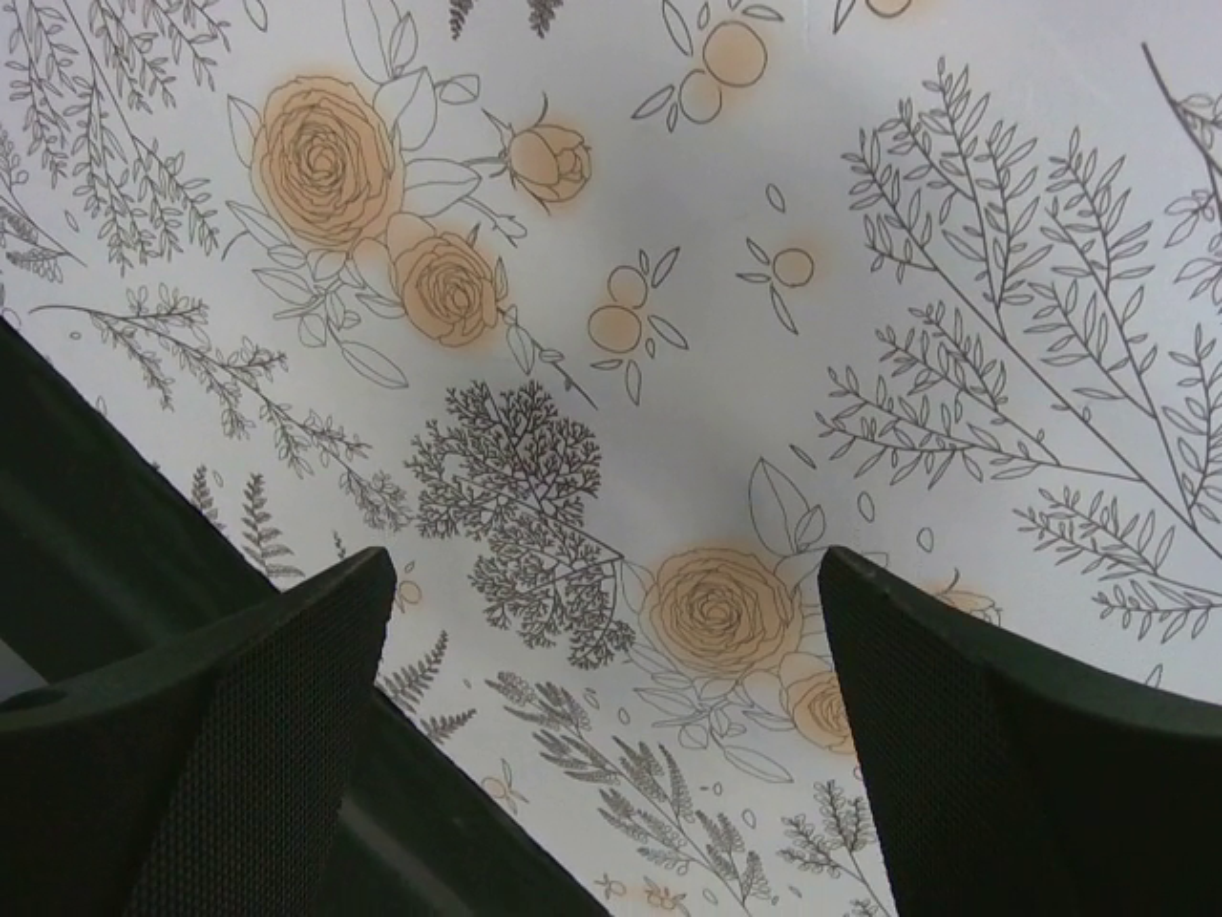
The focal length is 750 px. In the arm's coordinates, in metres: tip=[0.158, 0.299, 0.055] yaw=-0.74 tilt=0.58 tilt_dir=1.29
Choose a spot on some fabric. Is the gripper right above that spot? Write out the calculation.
Fabric: pixel (608, 310)
Going straight down, the gripper lands at: (652, 489)
Offset right in the picture ≈ -0.011 m
Offset up in the picture ≈ 0.044 m
Picture right, in the arm's axes = (cos(yaw), sin(yaw)) = (cos(-0.74), sin(-0.74)) = (0.738, -0.674)
Picture up, in the arm's axes = (-sin(yaw), cos(yaw)) = (0.674, 0.738)
Move = offset right × picture right + offset up × picture up = -0.011 × (0.738, -0.674) + 0.044 × (0.674, 0.738) = (0.022, 0.040) m
Goal = tip + move = (0.158, 0.299) + (0.022, 0.040) = (0.180, 0.339) m
Length of the move = √(0.022² + 0.040²) = 0.046 m
Lined up (within 0.02 m)? 0.046 ≥ 0.02, so no
